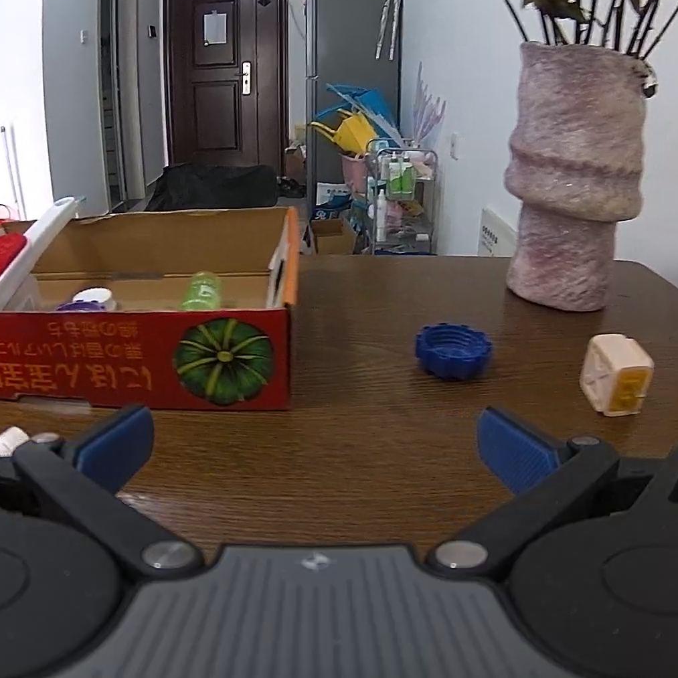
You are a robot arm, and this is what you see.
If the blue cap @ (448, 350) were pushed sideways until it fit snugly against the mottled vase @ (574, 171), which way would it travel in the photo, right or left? Right
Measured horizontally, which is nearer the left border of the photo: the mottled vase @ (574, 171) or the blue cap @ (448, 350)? The blue cap
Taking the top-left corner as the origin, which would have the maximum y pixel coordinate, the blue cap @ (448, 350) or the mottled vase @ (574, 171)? The blue cap
